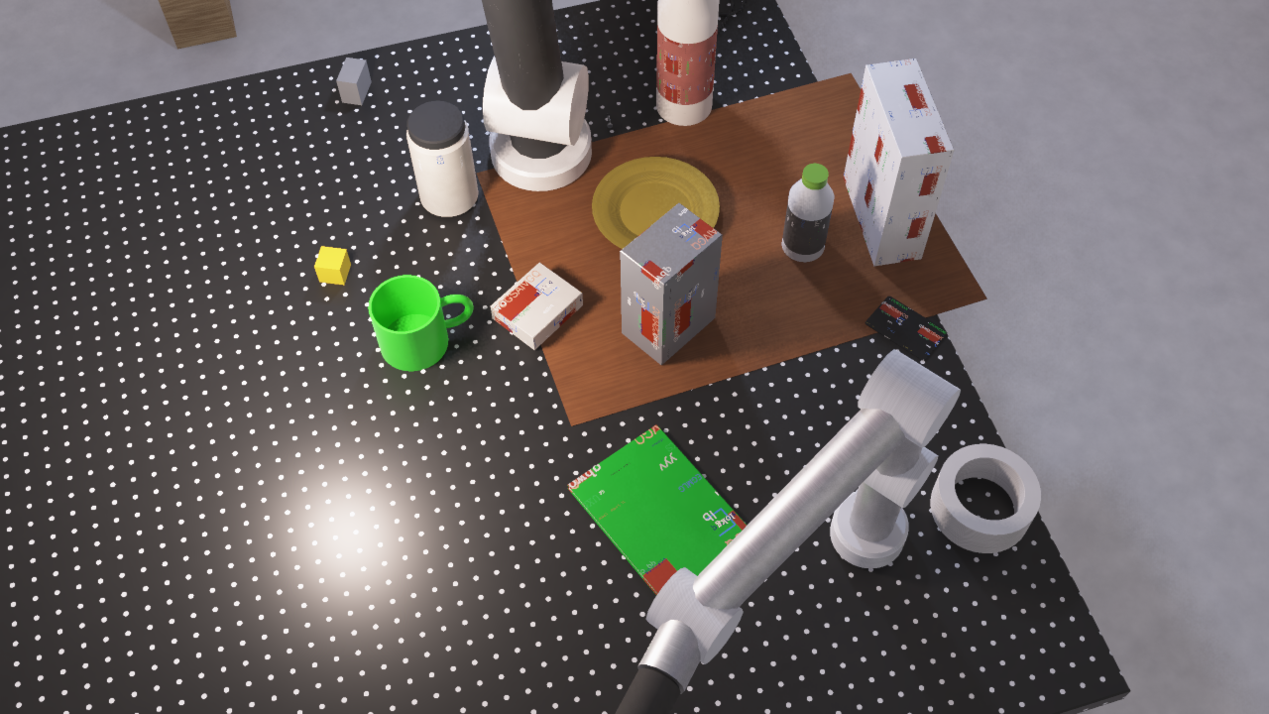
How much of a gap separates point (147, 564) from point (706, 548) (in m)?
0.610

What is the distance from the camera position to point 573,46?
6.124ft

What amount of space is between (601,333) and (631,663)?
1.358 feet

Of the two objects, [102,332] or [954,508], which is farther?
[102,332]

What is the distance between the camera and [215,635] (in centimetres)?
140.3

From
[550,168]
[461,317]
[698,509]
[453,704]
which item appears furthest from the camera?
[550,168]

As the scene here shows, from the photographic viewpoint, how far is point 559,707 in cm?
136.1

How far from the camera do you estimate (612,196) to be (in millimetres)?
1706

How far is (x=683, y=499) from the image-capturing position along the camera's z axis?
1.477 m

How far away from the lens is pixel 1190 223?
2.704 meters

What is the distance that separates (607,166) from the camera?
1747mm

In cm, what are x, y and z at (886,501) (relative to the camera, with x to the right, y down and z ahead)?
(25.5, 14.6, 133.9)

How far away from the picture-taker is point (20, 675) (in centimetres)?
138.0

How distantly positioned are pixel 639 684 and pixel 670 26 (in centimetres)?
83.7

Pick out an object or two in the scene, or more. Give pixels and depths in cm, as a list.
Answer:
- card (906, 327): 160.8 cm

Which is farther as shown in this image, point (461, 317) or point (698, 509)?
point (461, 317)

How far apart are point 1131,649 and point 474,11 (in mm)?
1933

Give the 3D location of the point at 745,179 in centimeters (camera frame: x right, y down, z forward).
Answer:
(14.4, -23.1, 173.4)
